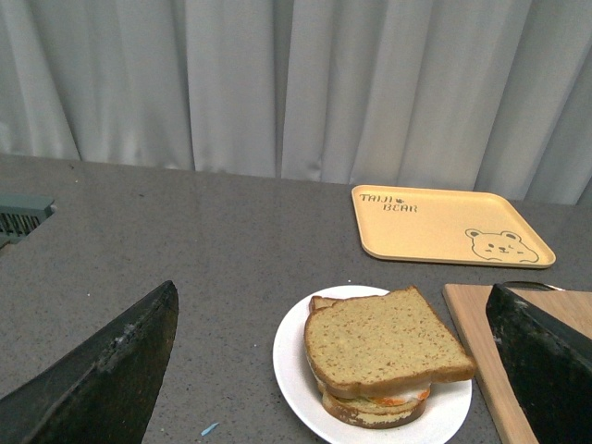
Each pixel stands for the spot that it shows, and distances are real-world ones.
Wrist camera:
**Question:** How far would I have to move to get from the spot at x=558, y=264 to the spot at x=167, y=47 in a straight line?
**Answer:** The 3D distance between the spot at x=558, y=264 and the spot at x=167, y=47 comes to 0.75 m.

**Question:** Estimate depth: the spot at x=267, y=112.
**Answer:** From where the picture was taken, the spot at x=267, y=112 is about 0.71 m away.

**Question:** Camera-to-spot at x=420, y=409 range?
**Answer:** The spot at x=420, y=409 sits 0.33 m from the camera.

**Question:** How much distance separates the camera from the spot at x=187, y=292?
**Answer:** The spot at x=187, y=292 has a depth from the camera of 0.48 m.

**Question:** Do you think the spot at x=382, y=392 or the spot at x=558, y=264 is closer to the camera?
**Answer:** Of the spot at x=382, y=392 and the spot at x=558, y=264, the one in front from the camera's view is the spot at x=382, y=392.

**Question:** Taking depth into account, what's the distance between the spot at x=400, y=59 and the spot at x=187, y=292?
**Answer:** From the spot at x=400, y=59 to the spot at x=187, y=292 it is 0.50 m.

